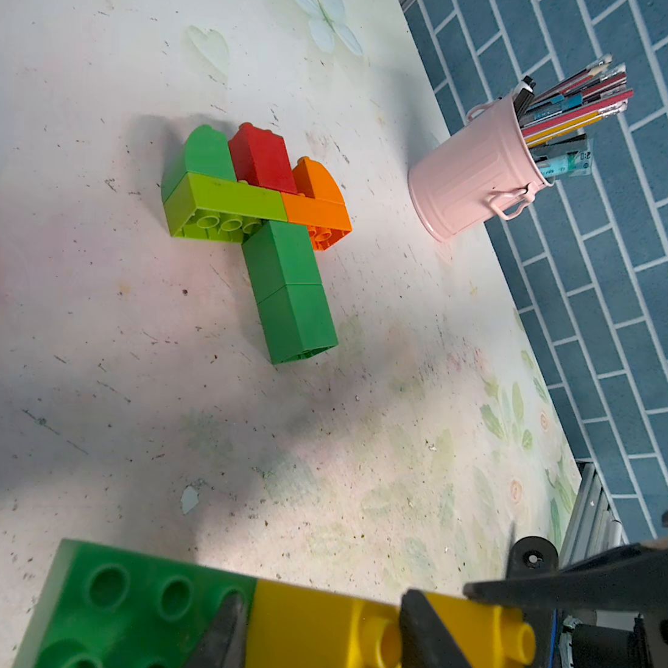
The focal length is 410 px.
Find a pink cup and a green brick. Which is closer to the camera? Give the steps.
Pink cup: at (479, 176), depth ≈ 40.6 cm
Green brick: at (203, 158), depth ≈ 22.5 cm
Comparison: 22.5 < 40.6
Answer: green brick
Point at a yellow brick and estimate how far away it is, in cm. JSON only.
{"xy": [321, 640], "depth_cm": 8.3}
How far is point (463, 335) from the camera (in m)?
0.460
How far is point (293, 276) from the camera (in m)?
0.251
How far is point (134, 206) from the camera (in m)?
0.225
